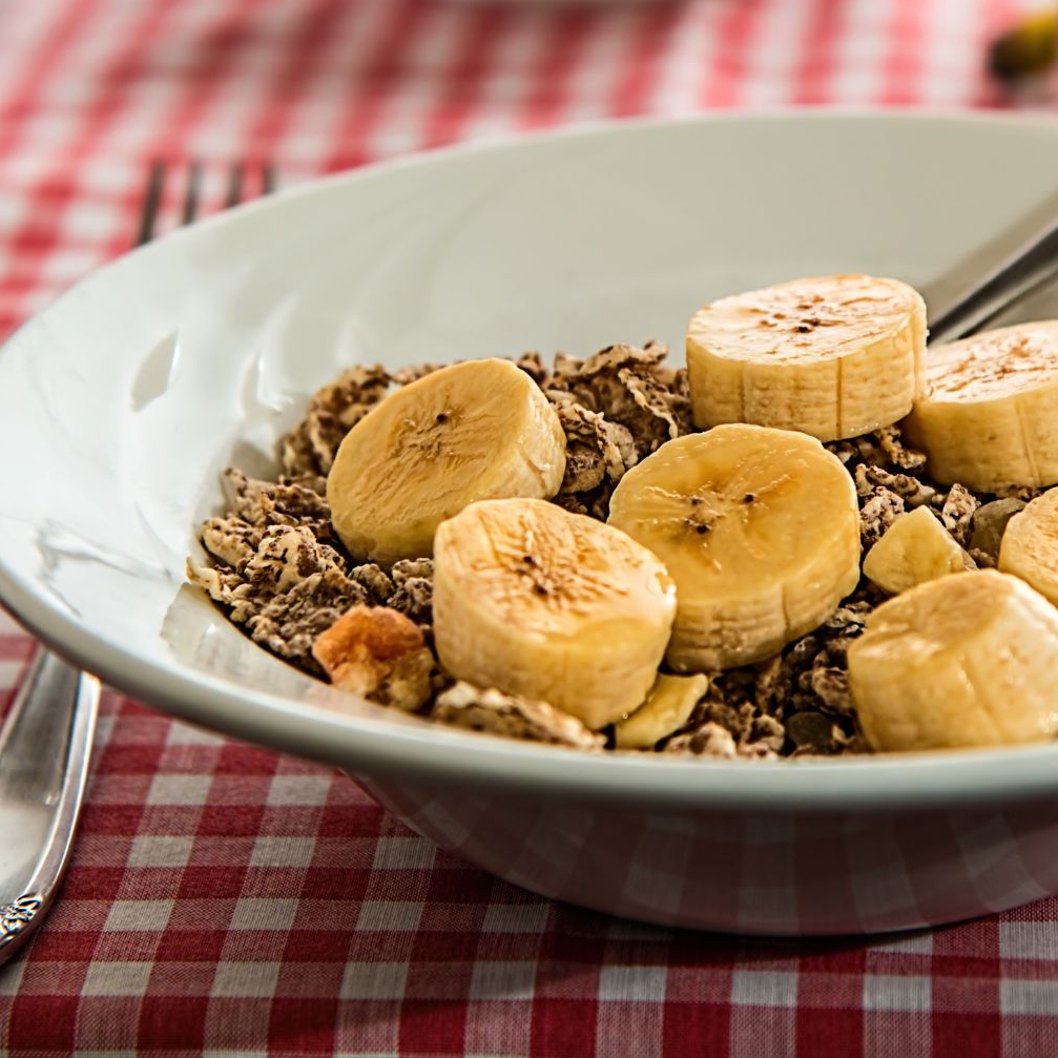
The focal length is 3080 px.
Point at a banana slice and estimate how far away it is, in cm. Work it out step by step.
Pixel: (743, 538)
Edges: (714, 431), (774, 651)
Span in pixels = √((774 - 714)² + (651 - 431)²) = 228 px
Physical span ≈ 3.0 cm
Depth = focal length · physical span / span in pixels = 3080 · 3.0 / 228 = 40.5 cm
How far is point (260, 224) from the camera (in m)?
0.514
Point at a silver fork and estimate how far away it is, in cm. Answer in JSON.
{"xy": [29, 774], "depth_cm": 44.4}
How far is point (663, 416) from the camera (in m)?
0.449
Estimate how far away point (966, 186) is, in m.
0.523
